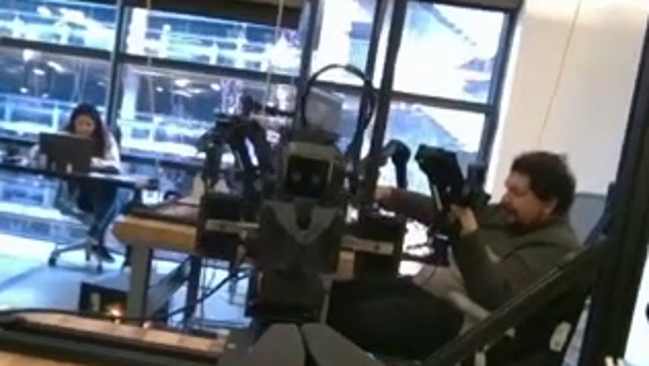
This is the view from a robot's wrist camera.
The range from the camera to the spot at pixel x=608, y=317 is 76.1cm.
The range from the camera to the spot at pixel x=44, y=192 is 439.5cm.
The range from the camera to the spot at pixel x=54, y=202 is 438.3cm.
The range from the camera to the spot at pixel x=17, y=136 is 436.9cm.
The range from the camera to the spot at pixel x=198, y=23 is 472.5cm.
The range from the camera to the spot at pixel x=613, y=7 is 463.1cm.
